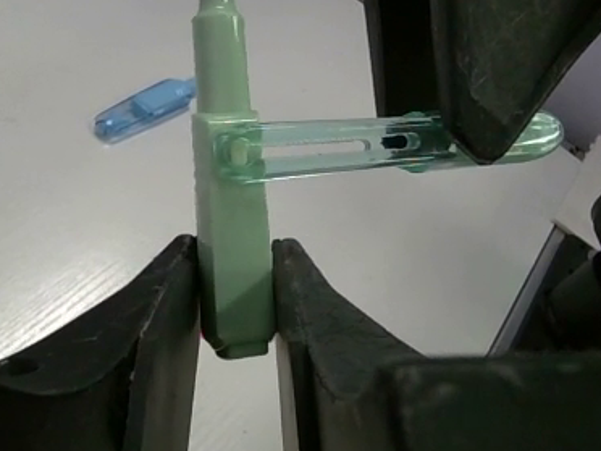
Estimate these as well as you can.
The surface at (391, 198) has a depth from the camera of 518 mm.
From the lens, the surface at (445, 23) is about 130 mm away.
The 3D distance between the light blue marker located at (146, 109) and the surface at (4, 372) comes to 403 mm.
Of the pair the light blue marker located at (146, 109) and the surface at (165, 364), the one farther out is the light blue marker located at (146, 109).
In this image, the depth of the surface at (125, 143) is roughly 442 mm.
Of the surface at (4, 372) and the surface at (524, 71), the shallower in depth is the surface at (4, 372).
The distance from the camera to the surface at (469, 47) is 125 mm.
